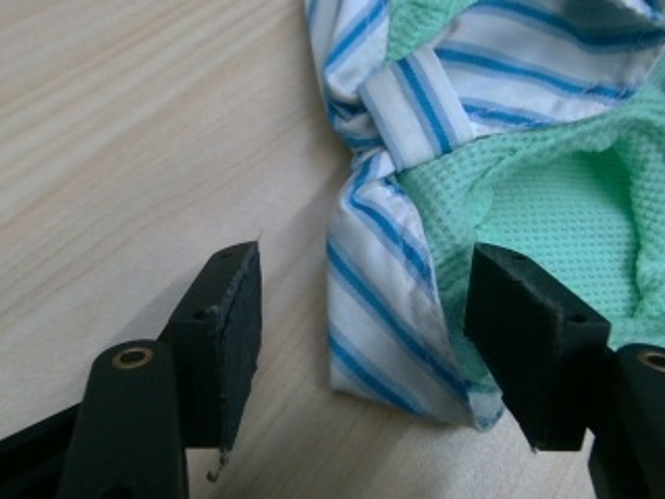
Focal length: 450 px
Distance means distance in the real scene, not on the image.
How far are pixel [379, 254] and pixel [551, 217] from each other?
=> 6.2cm or so.
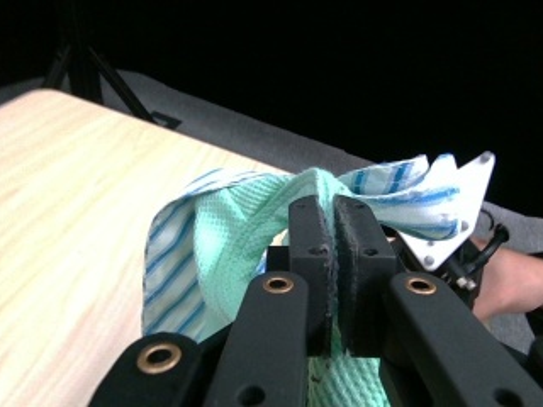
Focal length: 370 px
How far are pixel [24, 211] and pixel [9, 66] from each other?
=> 133.9cm or so.
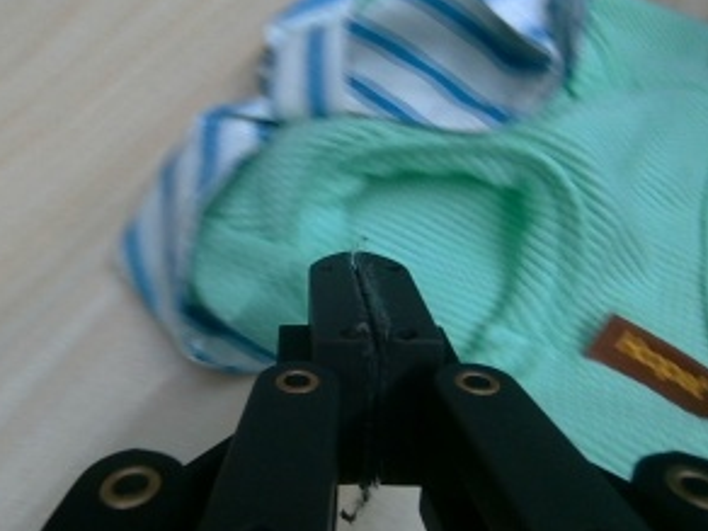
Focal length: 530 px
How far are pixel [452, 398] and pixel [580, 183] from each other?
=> 11.3cm or so.
